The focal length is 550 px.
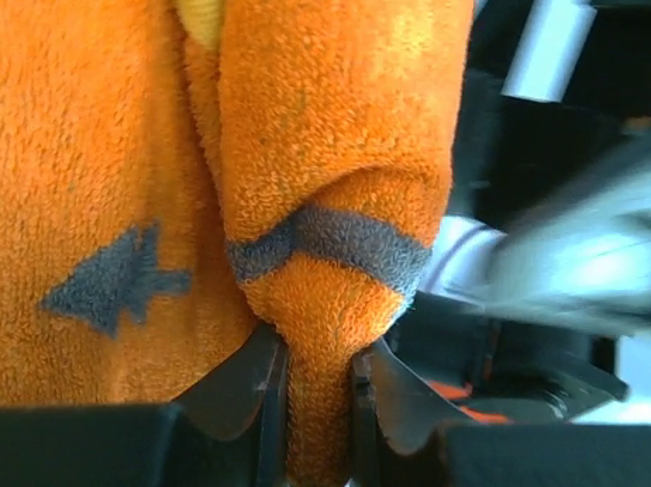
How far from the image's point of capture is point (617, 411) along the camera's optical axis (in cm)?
32.3

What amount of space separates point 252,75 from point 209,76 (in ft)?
0.050

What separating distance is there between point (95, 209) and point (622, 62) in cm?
16.3

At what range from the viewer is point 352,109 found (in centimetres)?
10.7

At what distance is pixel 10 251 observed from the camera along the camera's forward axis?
0.094 meters

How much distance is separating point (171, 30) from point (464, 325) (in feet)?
0.993

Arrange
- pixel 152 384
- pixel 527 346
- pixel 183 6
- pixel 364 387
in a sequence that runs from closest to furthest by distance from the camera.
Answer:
pixel 364 387, pixel 183 6, pixel 152 384, pixel 527 346

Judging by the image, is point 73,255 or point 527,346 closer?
point 73,255

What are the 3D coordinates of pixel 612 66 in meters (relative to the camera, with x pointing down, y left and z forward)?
(-0.058, -0.093, 0.177)

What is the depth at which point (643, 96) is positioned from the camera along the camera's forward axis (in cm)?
16.6

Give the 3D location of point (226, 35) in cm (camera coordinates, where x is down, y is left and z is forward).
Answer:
(-4.3, 2.0, 11.3)

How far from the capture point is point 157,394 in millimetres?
141

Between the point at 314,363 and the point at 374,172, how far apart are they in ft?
0.131

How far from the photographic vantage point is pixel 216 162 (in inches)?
4.91

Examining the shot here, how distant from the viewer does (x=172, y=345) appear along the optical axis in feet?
0.461

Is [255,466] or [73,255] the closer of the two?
[255,466]

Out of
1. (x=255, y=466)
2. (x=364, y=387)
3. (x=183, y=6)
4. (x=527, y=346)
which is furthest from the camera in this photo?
(x=527, y=346)

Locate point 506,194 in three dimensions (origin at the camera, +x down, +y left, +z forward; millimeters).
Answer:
(-18, -67, 202)

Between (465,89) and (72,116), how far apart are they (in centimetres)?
13.7

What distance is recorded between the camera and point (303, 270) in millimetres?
111

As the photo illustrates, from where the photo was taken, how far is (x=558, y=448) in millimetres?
33

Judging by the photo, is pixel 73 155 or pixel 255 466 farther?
pixel 73 155
